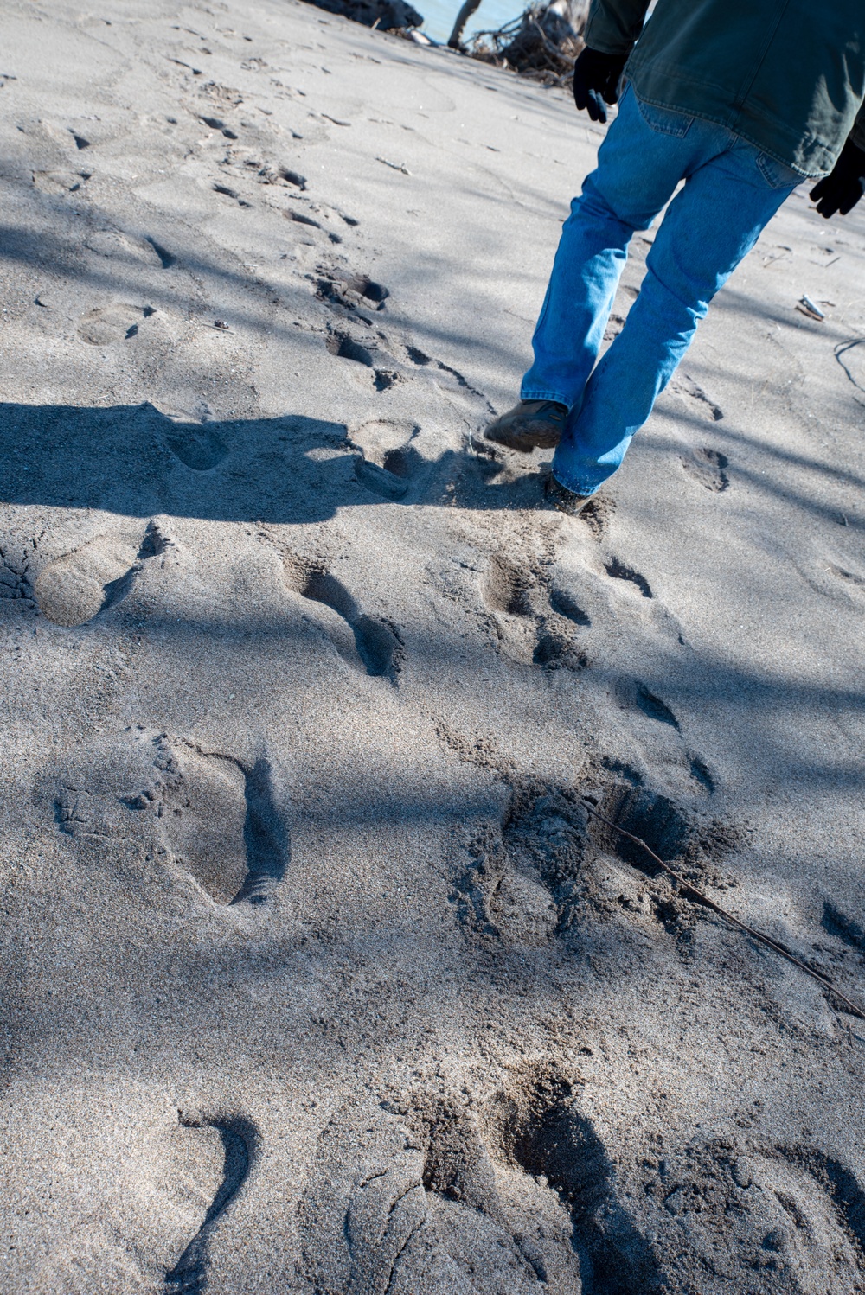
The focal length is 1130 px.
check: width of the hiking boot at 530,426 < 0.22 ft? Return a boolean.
false
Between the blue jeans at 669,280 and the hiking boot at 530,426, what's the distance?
1.3 ft
